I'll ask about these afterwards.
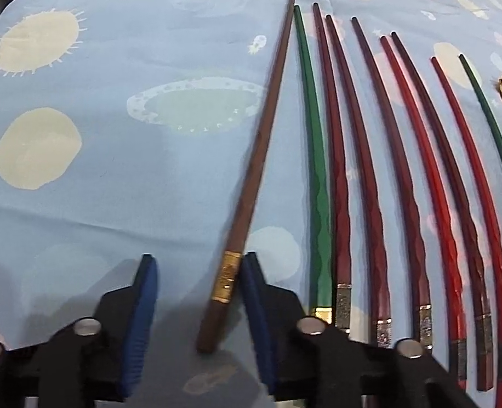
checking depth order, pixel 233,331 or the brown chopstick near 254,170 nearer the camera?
pixel 233,331

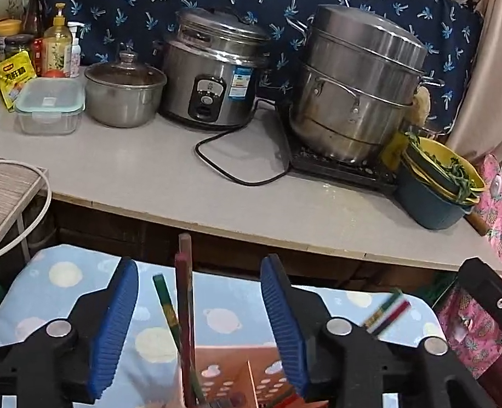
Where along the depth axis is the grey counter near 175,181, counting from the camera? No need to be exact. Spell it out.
fifty-nine centimetres

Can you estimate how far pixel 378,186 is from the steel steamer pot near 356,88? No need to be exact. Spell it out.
twenty-five centimetres

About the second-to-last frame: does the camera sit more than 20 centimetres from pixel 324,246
no

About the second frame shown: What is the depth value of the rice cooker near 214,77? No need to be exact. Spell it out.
sixty-eight centimetres

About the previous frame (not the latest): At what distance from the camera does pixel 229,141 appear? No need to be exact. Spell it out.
fifteen centimetres

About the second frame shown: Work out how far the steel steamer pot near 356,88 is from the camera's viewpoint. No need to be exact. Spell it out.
sixty-three centimetres

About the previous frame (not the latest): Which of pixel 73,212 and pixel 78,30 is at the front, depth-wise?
pixel 73,212

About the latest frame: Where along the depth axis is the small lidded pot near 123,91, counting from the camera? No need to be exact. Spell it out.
sixty-three centimetres

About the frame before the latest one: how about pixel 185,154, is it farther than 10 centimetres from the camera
yes

